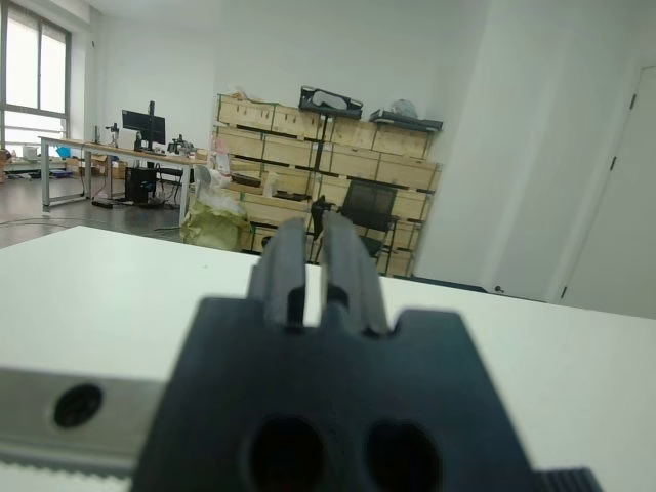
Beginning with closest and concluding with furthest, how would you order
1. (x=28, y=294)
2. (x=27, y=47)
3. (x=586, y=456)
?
1. (x=586, y=456)
2. (x=28, y=294)
3. (x=27, y=47)

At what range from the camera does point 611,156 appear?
207.1cm

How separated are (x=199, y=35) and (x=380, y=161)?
9.340 feet

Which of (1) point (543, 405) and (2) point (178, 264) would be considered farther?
(2) point (178, 264)

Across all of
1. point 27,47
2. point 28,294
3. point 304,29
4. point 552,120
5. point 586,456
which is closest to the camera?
point 586,456

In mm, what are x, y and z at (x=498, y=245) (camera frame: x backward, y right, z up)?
(-2431, 1496, 19)

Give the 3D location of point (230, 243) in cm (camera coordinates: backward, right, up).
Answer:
(-249.3, -68.5, 3.7)

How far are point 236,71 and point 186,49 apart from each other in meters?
1.123

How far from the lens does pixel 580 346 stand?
1.609ft

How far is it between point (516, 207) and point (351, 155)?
4.562 feet

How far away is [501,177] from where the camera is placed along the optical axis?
7.725 ft

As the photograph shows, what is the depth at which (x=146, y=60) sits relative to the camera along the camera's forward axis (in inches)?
149.00

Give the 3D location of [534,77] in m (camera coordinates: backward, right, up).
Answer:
(-2.170, 1.617, 1.246)

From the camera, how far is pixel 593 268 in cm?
200.5

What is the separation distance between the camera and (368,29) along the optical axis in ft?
9.663

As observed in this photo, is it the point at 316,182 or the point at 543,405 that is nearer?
the point at 543,405

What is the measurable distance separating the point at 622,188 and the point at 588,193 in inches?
10.30

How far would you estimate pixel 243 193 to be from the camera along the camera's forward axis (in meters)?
2.730

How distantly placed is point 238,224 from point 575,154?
2.584m

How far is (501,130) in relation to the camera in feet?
7.528

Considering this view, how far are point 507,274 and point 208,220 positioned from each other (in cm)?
246.5

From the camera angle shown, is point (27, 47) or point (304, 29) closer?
point (304, 29)

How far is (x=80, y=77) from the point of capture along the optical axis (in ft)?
13.151
